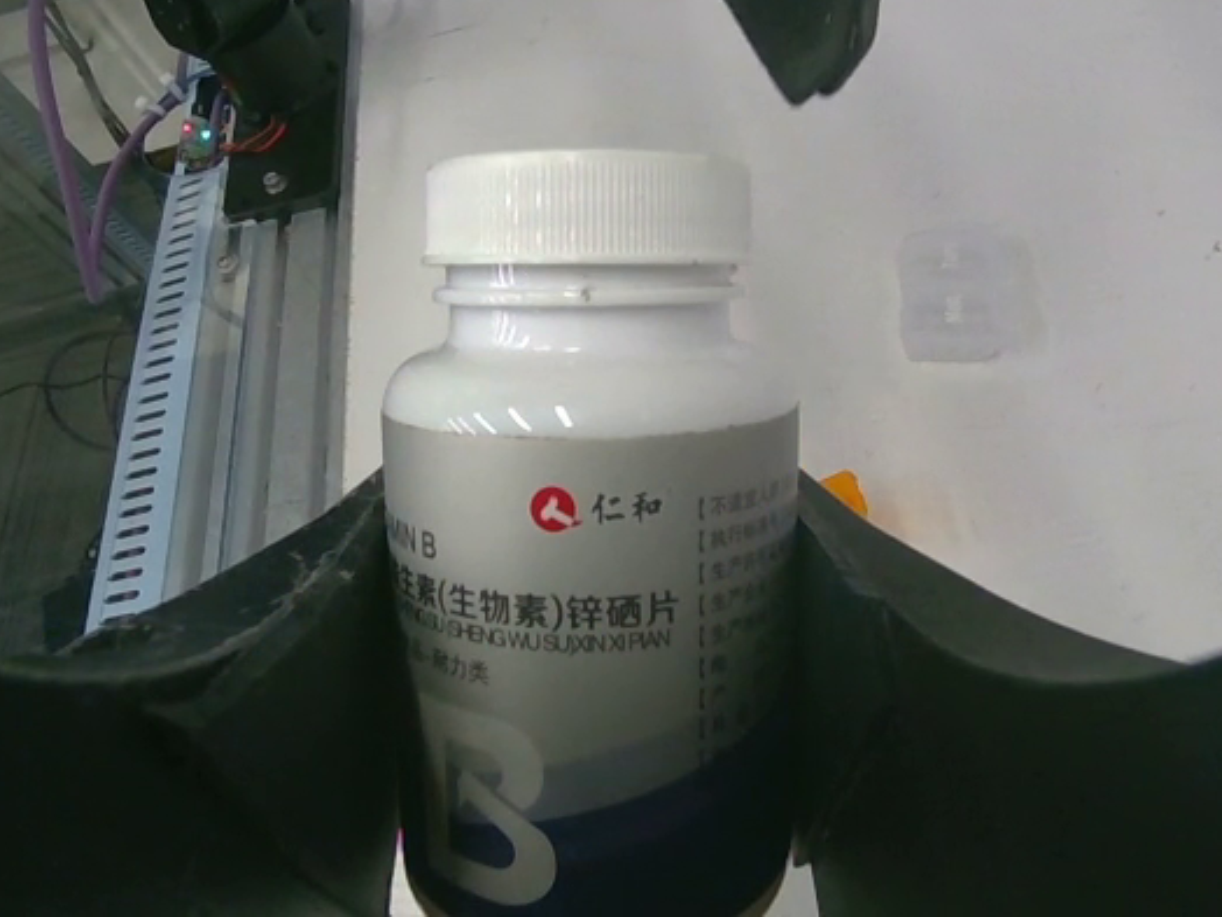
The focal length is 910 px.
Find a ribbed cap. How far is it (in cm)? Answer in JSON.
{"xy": [516, 206], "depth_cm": 9.2}
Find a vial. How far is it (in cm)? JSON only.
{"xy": [593, 449], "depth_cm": 8.9}
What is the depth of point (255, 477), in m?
0.44
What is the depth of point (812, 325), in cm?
42.1
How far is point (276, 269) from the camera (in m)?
0.51
